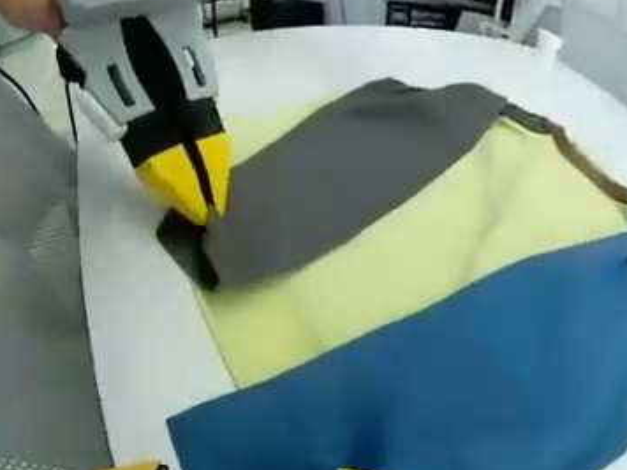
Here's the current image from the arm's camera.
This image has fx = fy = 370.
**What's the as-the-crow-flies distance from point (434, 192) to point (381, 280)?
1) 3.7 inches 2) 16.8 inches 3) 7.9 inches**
1

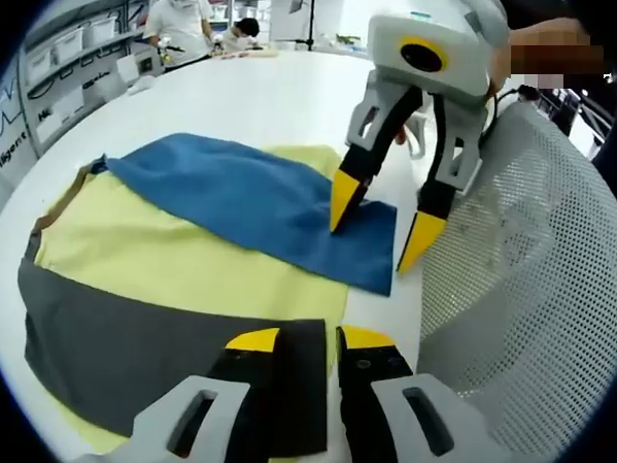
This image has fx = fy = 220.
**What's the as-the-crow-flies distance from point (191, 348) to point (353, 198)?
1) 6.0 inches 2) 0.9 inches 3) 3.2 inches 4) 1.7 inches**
1

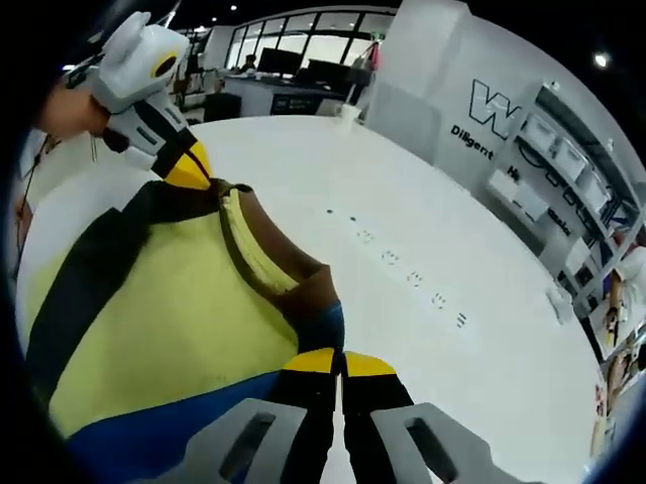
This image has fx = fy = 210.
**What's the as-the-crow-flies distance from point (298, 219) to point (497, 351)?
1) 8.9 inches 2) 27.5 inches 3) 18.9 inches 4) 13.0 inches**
4

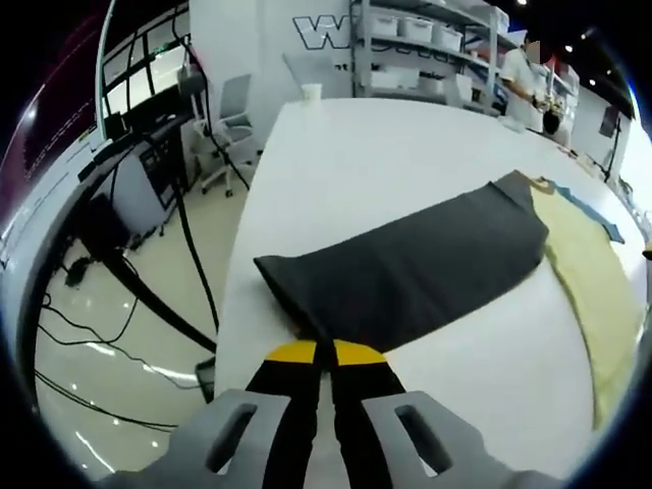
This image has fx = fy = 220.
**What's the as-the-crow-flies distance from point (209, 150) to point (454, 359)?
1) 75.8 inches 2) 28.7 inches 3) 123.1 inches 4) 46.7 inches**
1

